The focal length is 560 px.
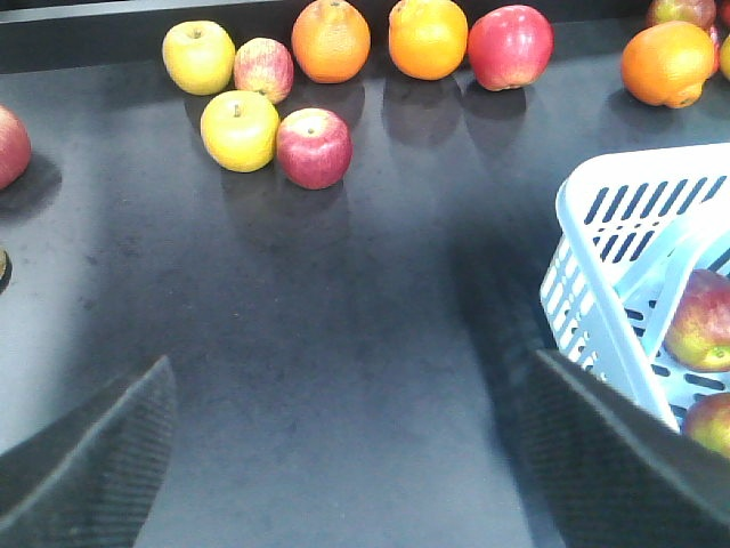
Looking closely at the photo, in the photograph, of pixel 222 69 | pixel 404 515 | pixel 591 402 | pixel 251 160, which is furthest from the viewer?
pixel 222 69

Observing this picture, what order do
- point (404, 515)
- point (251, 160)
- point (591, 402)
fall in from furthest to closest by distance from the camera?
point (251, 160)
point (404, 515)
point (591, 402)

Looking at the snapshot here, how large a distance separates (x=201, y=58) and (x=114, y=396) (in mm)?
588

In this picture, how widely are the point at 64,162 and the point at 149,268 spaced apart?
0.18 m

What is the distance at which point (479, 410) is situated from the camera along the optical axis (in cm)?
46.0

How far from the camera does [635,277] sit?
419mm

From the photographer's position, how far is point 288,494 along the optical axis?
1.390ft

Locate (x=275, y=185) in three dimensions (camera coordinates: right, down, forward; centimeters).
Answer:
(-7.5, -6.5, 59.3)

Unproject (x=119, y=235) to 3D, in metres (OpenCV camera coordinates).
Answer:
(-0.221, -0.011, 0.555)

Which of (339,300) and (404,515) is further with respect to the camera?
(339,300)

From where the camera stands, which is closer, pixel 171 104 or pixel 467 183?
pixel 467 183

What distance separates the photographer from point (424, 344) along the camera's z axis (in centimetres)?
49.2

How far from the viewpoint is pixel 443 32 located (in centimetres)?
62.5

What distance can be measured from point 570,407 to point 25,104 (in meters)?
0.72

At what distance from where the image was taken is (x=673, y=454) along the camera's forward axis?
0.256 ft

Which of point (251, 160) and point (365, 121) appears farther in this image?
point (365, 121)

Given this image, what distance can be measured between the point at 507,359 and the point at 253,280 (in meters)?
0.24

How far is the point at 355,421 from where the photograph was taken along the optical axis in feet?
1.49

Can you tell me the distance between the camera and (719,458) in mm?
81

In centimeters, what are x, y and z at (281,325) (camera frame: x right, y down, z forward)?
(-5.8, 7.0, 50.0)

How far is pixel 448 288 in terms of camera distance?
524 millimetres

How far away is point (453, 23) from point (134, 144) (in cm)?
37.6

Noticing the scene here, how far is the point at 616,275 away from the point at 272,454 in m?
0.34
